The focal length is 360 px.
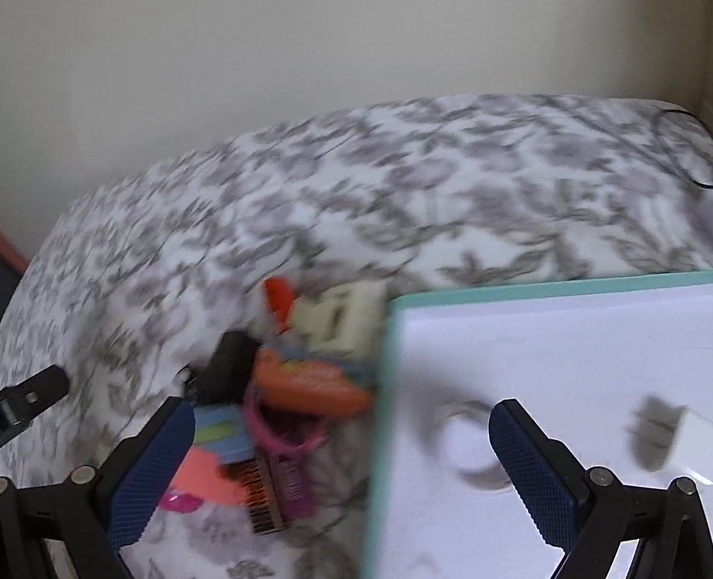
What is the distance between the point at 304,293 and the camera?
0.283 metres

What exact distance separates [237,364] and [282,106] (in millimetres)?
396

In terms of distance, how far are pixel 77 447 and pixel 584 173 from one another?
57.5cm

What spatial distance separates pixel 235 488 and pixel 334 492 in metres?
0.061

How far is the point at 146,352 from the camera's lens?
29.9 centimetres

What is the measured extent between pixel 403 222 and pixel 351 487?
0.677ft

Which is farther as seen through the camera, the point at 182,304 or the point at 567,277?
the point at 182,304

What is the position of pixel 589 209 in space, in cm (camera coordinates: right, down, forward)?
(19.7, -6.8, 24.7)

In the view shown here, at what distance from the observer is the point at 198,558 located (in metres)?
0.179

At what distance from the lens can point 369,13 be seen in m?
0.344

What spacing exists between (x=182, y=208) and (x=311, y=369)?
33.7cm

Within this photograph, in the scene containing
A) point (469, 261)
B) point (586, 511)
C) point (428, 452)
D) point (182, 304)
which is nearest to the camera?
point (586, 511)

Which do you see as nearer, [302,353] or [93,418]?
[302,353]

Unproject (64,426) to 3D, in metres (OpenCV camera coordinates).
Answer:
(-0.328, 0.155, 0.277)

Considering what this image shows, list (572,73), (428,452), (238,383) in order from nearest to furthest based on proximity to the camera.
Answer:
(428,452) < (238,383) < (572,73)

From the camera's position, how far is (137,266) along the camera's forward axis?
386 mm

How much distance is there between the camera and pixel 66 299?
0.413 meters

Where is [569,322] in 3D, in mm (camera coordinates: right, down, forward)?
(143, 21, 206)

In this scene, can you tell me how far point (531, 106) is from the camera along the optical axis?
0.345m

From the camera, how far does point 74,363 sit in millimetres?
326

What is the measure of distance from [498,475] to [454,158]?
27.9 centimetres

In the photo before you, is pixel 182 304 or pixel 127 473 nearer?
pixel 127 473

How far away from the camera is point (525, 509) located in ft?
0.504
